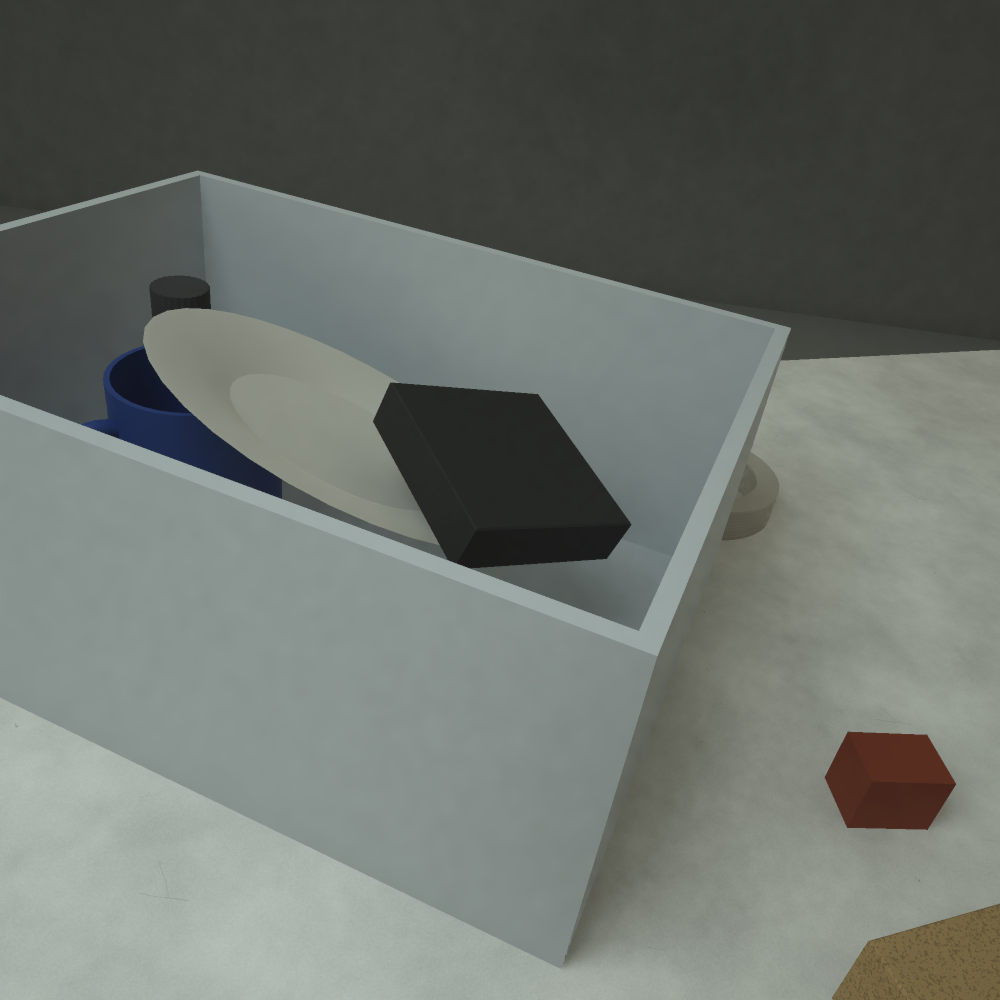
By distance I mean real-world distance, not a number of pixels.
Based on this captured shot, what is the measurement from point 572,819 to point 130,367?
349mm

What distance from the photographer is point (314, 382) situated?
50.3 centimetres

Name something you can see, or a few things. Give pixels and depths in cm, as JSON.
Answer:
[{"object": "plate", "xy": [288, 409], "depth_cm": 45.1}]

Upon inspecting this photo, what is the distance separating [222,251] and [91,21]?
2.365m

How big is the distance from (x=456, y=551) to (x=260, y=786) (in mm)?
129

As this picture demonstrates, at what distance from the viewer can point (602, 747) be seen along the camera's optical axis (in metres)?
0.287

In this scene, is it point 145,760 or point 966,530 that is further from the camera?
point 966,530

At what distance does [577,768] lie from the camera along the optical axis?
296 millimetres

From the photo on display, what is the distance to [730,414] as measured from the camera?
1.733ft

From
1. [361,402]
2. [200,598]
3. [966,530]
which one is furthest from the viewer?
[966,530]

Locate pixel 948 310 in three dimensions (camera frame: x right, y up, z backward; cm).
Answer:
(142.1, 60.1, -283.9)

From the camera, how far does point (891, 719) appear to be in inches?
19.48

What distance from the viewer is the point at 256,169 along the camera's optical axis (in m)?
2.668

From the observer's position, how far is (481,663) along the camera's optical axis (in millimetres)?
290

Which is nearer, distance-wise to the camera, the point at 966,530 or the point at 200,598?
the point at 200,598

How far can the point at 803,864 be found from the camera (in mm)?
409

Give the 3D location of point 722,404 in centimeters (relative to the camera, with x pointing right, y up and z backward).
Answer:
(13.1, 5.6, -52.7)

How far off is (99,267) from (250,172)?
2.348m
